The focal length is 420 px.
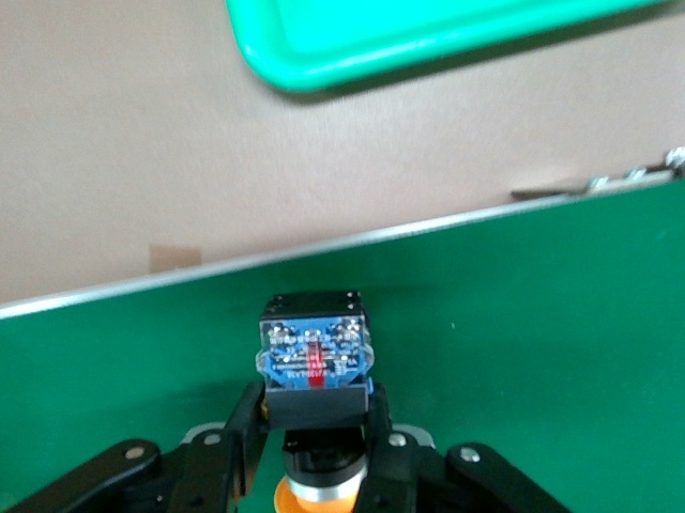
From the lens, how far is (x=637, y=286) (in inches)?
6.19

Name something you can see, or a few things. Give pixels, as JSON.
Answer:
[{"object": "yellow-orange button", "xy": [319, 508]}]

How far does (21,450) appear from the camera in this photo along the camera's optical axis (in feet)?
0.563

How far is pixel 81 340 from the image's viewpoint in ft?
0.536

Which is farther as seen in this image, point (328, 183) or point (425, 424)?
point (328, 183)

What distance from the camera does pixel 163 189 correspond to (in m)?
0.224

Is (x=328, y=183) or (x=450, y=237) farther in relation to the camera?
(x=328, y=183)

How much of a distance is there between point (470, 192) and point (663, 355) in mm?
112

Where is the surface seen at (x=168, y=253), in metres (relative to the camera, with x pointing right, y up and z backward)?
(-0.098, 0.002, -0.229)

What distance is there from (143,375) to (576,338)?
0.172m

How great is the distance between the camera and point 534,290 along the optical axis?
15.7 centimetres

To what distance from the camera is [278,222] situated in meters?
0.226

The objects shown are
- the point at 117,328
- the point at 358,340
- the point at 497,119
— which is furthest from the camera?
the point at 497,119

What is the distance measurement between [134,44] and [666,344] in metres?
0.280

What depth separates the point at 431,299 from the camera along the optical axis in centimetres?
15.9

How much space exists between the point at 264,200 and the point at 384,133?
2.88 inches

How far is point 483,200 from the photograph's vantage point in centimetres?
22.3

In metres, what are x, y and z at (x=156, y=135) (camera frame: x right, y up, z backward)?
(-0.100, 0.066, -0.219)
